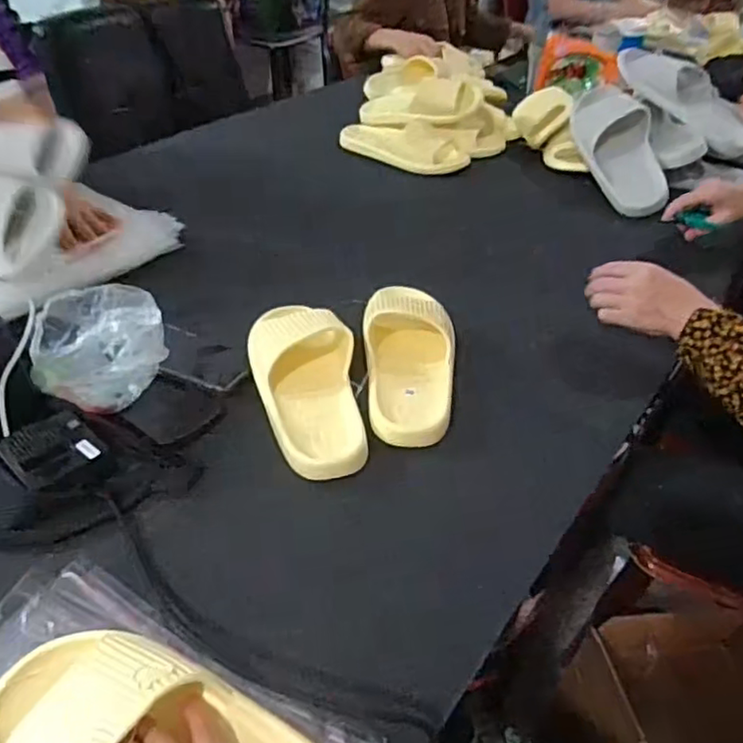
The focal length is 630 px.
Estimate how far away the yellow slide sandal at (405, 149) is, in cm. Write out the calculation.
Edges: (344, 127), (470, 163)
Real size ~ 24.0 cm
Size in pixels = sqrt((470 - 344)**2 + (163 - 127)**2) = 131 px
Depth = focal length * real size / size in pixels = 630 * 24.0 / 131 = 115.4 cm
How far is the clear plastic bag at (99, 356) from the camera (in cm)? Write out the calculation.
Edges: (29, 349), (168, 350)
Real size ~ 14.1 cm
Size in pixels = sqrt((168 - 29)**2 + (350 - 349)**2) = 139 px
Depth = focal length * real size / size in pixels = 630 * 14.1 / 139 = 63.9 cm
